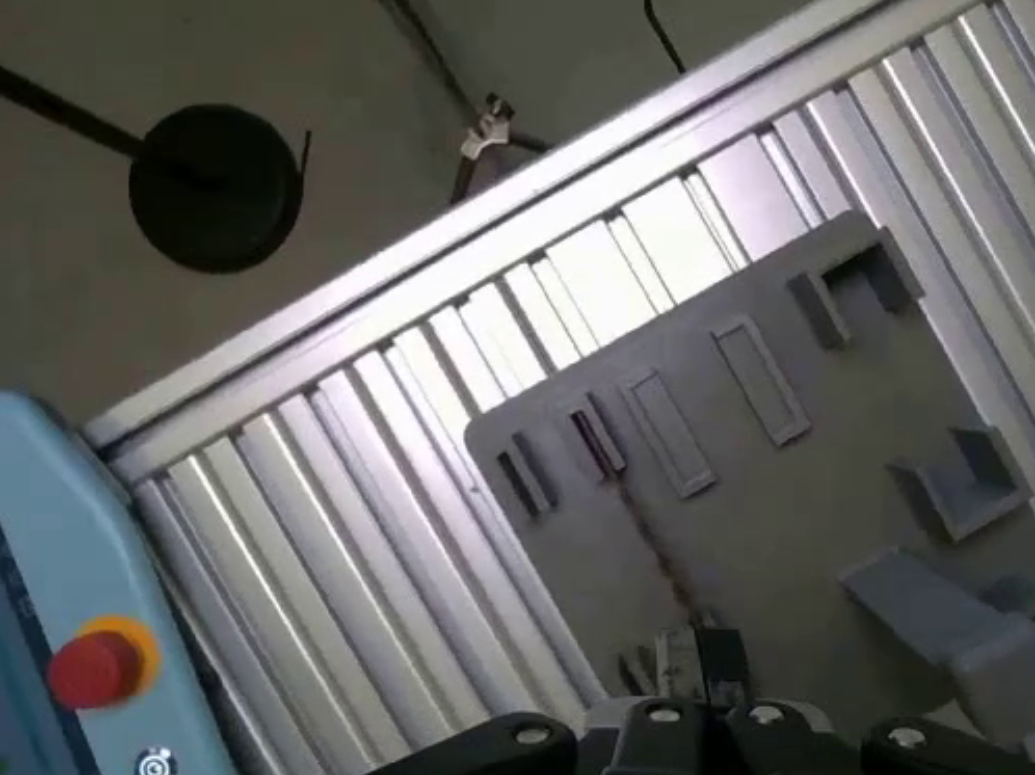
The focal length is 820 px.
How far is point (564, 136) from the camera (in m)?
1.169
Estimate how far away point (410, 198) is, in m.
1.173
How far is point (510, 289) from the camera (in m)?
0.373
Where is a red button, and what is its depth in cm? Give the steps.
Position in the image: (94, 672)
Opposite edges: (94, 632), (94, 707)
Span in the image = 707 - 632 = 75 px
Actual span ≈ 2.9 cm
Distance = focal length × actual span / span in the image = 820 × 2.9 / 75 = 31.7 cm
